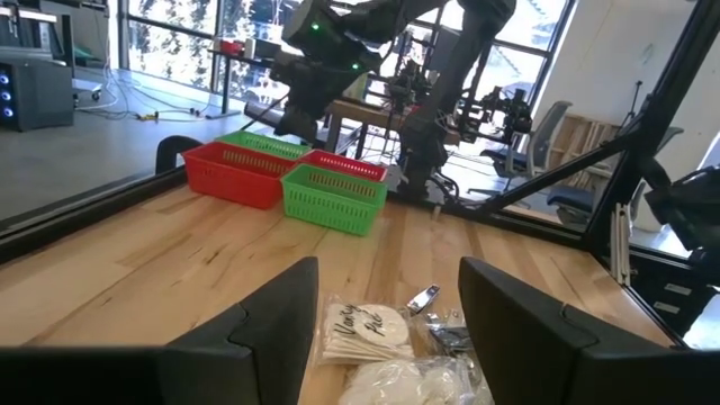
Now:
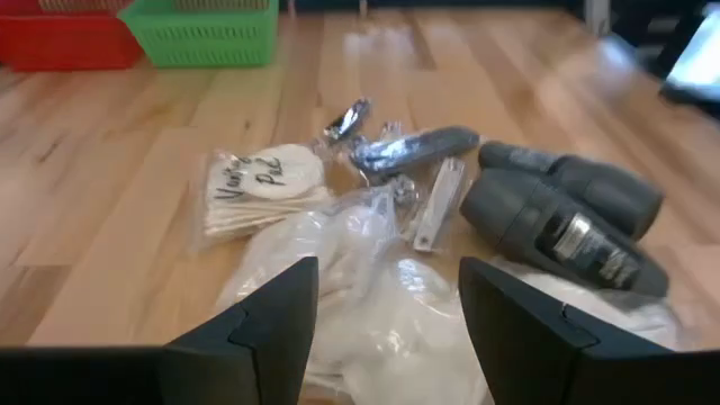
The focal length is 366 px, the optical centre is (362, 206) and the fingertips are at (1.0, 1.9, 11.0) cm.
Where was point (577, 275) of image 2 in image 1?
out of view
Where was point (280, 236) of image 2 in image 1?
[382, 373]
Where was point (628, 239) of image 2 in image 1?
out of view
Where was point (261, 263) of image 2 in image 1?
[366, 389]
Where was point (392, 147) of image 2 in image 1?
[457, 330]
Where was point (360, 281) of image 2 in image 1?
out of view
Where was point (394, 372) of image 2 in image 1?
out of view
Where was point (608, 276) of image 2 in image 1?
out of view
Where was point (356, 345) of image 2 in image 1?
out of view
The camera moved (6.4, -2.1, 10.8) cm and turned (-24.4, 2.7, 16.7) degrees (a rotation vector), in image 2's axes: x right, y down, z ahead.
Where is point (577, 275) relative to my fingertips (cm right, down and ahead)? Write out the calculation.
Same point in image 1: out of view, so can't triangulate
Depth ≈ 18.4 cm
Right of the camera = (x − centre x) × depth / focal length = (577 − 362) × 18.4 / 366 = 10.8 cm
Down from the camera = (y − centre y) × depth / focal length = (275 − 206) × 18.4 / 366 = 3.5 cm
Offset = (right, down, depth) − fingertips = (10.8, 3.5, 18.4) − (1.0, 1.9, 11.0) = (9.8, 1.6, 7.4) cm
Between the fingers? no
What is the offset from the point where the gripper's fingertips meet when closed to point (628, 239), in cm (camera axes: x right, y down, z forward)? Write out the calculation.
Same point in image 1: out of view, so can't triangulate
Depth ≈ 19.4 cm
Right of the camera ≈ 14.3 cm
Down from the camera ≈ 1.8 cm
Offset = (right, down, depth) − fingertips = (14.3, 1.8, 19.4) − (1.0, 1.9, 11.0) = (13.3, -0.1, 8.4) cm
Between the fingers? no
